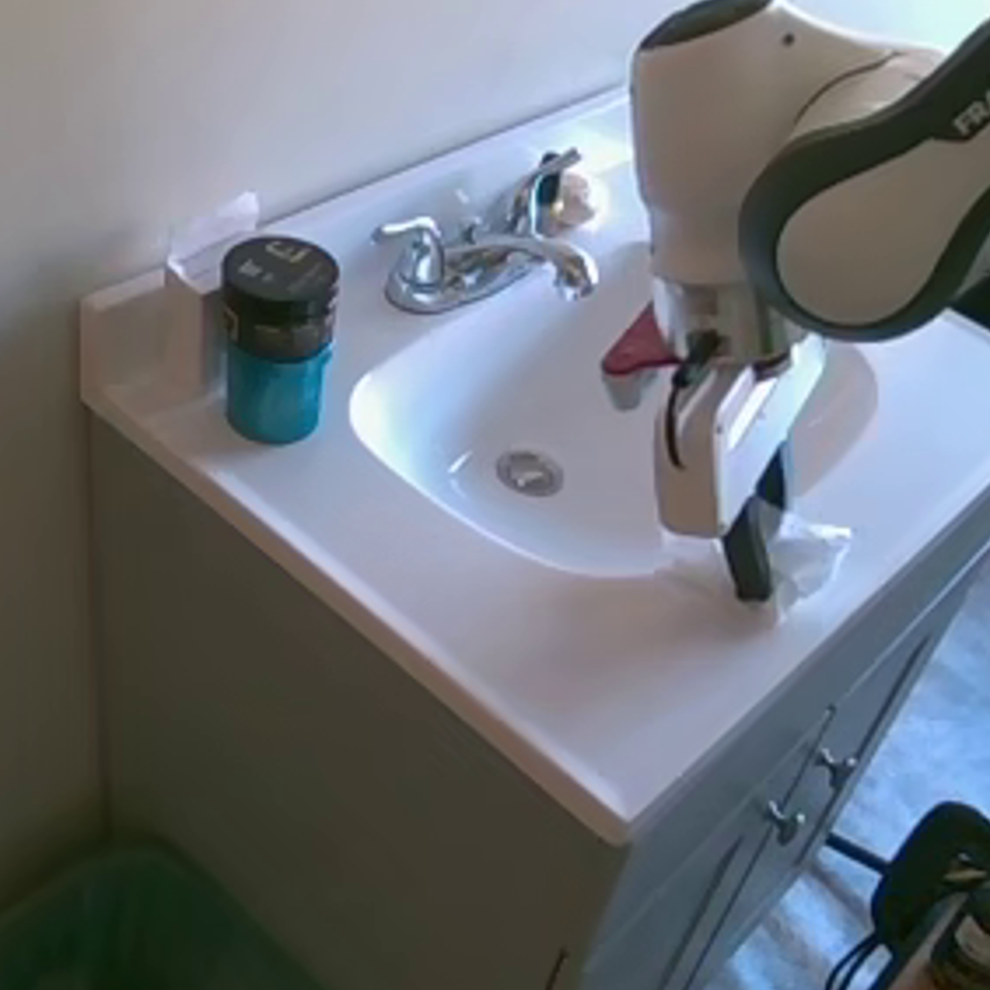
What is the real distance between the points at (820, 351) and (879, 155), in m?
0.282
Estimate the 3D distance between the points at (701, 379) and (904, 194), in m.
0.176
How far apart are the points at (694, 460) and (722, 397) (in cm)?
3.7
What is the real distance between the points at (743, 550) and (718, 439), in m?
0.122
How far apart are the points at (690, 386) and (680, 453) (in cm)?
3.4
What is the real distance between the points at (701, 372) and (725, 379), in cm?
2.1
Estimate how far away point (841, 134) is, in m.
0.585
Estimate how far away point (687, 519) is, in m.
0.734
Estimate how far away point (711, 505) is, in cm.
72.3
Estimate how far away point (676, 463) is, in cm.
71.6
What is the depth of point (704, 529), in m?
0.732
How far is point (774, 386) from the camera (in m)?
0.785
